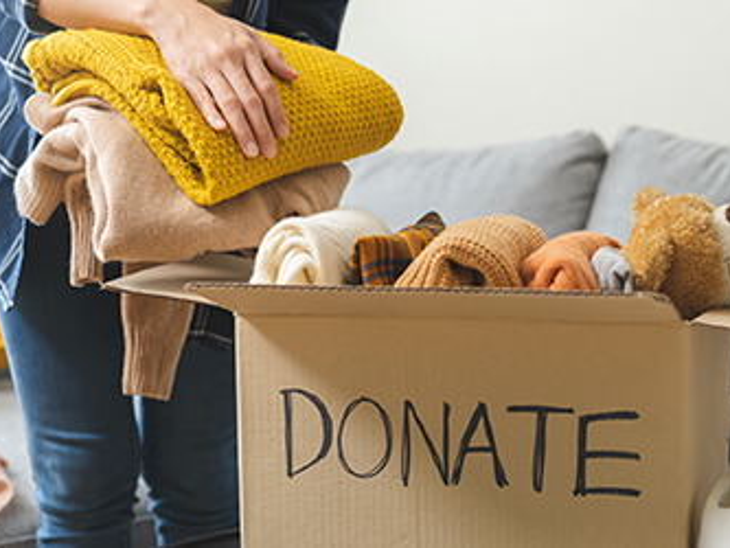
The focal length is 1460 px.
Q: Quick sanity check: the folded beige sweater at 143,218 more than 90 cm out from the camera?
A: Yes
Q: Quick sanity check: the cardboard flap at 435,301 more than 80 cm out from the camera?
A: Yes
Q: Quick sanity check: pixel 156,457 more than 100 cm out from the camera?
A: Yes
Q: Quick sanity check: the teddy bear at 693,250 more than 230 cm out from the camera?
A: No
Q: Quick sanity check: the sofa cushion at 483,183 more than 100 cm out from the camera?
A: Yes
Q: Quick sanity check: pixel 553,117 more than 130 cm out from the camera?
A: Yes
